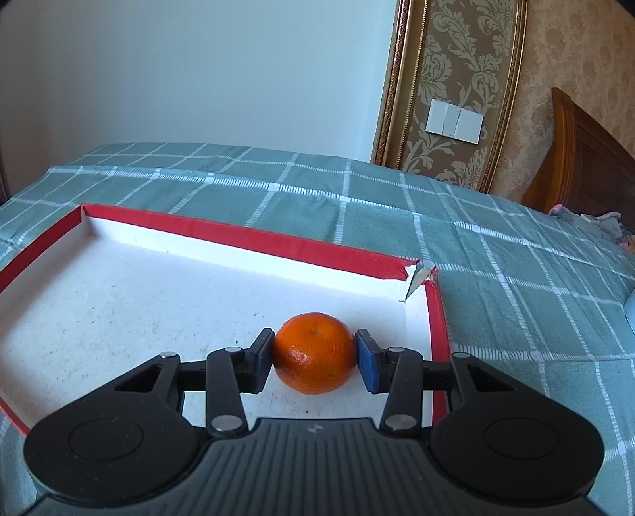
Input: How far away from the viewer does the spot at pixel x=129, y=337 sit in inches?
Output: about 6.4 in
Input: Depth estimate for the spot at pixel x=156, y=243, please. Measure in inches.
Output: about 9.1 in
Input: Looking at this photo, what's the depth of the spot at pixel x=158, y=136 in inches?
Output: about 26.1 in
